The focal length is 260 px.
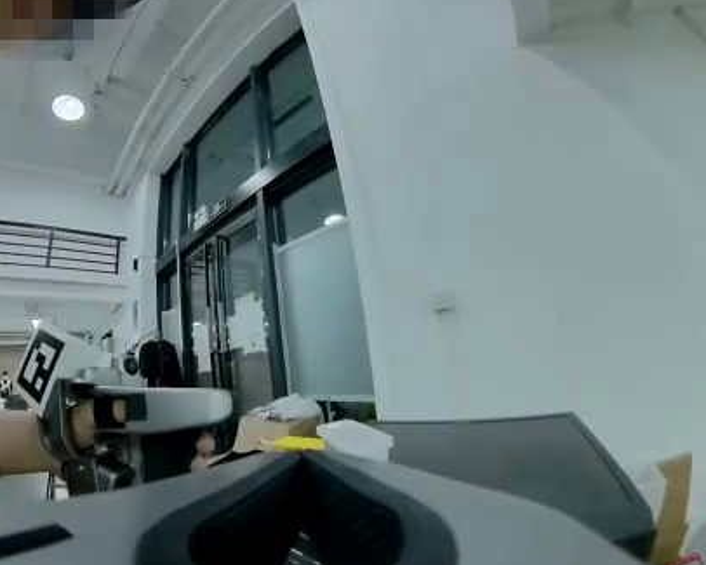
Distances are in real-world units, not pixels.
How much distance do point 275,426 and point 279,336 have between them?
815mm

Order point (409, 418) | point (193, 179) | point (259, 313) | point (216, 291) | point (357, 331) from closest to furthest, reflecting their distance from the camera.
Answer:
point (409, 418), point (357, 331), point (259, 313), point (216, 291), point (193, 179)

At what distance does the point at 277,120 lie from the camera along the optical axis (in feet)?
8.498

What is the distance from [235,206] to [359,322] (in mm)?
1702

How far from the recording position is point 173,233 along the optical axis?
330.7cm

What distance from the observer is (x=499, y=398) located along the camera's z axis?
95.4cm

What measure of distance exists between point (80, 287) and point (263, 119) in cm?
402.9

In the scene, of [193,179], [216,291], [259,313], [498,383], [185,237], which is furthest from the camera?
[193,179]

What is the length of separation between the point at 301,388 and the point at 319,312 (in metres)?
0.613

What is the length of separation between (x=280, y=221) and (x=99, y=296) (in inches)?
151.89

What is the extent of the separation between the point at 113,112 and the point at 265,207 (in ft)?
11.554

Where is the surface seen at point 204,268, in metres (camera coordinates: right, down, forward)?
(-1.644, -0.194, 2.638)

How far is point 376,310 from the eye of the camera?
4.125ft

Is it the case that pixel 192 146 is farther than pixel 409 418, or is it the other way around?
pixel 192 146

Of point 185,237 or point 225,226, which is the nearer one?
point 225,226

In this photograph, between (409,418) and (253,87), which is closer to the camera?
(409,418)

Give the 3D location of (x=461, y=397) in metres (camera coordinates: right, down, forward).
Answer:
(0.474, 0.467, 1.031)

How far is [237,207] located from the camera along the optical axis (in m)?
2.379

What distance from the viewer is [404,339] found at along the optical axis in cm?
118.8

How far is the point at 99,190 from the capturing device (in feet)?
11.911

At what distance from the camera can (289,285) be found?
2.057 meters

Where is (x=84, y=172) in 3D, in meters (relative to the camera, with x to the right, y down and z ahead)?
(-4.892, -2.348, 3.286)

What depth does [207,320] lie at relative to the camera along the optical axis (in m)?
2.499
